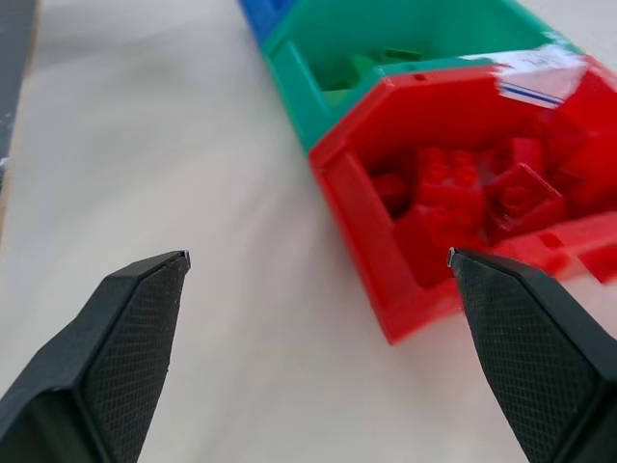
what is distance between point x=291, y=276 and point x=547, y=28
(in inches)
9.4
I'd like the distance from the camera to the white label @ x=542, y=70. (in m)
0.217
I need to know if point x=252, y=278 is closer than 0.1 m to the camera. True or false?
false
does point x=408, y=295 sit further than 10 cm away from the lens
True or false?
true
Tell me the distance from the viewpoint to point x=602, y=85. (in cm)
21.9
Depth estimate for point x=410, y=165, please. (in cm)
21.7
